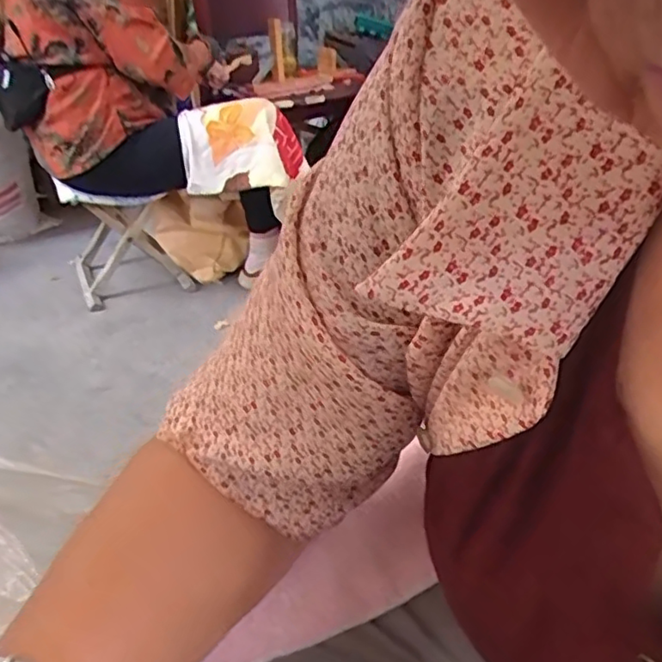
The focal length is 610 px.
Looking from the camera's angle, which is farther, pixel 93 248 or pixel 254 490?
pixel 93 248

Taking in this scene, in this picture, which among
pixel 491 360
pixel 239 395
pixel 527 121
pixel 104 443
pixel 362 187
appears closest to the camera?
pixel 527 121

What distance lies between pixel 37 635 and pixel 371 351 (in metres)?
0.163

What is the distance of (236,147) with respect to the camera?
1.424 metres

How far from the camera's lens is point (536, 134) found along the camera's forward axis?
0.553 ft

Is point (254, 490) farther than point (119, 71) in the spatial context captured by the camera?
No

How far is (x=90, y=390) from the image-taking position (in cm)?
125.8

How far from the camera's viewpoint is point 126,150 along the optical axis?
4.747ft

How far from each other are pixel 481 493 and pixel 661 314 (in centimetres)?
9.9

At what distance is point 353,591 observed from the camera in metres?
0.360

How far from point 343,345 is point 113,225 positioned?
171.0cm

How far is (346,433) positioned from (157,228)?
150.3 centimetres

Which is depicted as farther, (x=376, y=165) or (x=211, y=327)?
(x=211, y=327)

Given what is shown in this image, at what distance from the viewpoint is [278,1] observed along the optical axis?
2.220 m

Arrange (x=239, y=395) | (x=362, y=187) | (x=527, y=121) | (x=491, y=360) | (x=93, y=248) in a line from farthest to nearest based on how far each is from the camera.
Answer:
(x=93, y=248)
(x=239, y=395)
(x=362, y=187)
(x=491, y=360)
(x=527, y=121)

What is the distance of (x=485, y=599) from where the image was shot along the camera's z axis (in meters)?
0.246

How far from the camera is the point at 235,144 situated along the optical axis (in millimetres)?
1415

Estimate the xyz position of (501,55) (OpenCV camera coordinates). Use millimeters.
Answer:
(51, -83, 184)

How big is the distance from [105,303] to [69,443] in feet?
1.736

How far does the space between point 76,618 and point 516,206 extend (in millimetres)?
214

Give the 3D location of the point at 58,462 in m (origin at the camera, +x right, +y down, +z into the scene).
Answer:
(-0.495, 0.239, 1.111)

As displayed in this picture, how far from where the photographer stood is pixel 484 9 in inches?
7.32

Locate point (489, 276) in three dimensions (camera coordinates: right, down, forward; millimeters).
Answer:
(47, -16, 180)
